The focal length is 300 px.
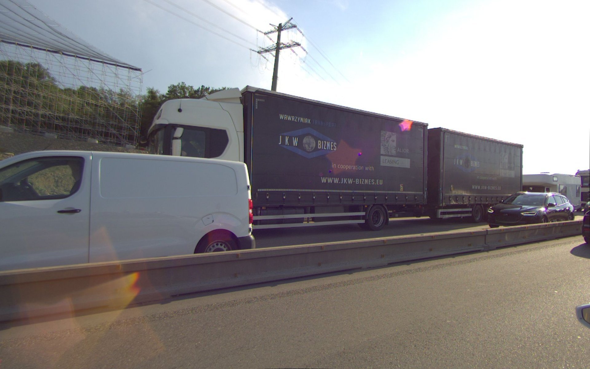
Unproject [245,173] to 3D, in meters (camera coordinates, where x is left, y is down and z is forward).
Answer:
(0.89, -0.22, 5.26)

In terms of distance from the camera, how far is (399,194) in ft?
37.4

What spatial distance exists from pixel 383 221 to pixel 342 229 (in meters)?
1.97

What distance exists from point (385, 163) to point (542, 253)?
16.9 ft

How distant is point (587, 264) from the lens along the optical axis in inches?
243

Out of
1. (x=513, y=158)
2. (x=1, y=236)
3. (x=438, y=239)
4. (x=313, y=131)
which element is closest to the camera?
(x=1, y=236)

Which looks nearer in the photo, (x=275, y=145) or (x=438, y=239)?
(x=438, y=239)

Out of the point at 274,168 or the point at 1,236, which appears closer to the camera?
the point at 1,236

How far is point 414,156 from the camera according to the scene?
1188 centimetres

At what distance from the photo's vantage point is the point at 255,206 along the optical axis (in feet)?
17.2

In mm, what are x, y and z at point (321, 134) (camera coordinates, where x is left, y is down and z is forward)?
(-757, -1573, 9445)

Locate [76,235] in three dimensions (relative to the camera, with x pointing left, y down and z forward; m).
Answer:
(2.83, 0.60, 3.87)

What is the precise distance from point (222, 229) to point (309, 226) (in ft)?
19.6

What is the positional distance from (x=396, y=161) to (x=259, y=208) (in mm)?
7468

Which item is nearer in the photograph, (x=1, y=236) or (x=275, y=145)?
(x=1, y=236)

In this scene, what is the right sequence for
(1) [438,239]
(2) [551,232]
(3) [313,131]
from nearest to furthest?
1. (1) [438,239]
2. (3) [313,131]
3. (2) [551,232]

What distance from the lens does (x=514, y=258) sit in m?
6.53

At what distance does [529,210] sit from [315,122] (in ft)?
29.3

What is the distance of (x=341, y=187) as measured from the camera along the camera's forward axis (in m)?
9.88

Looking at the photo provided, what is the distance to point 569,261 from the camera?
6368mm

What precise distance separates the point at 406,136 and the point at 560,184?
16.5m

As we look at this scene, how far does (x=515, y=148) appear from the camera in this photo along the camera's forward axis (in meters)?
16.5

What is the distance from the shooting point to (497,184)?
51.1 ft
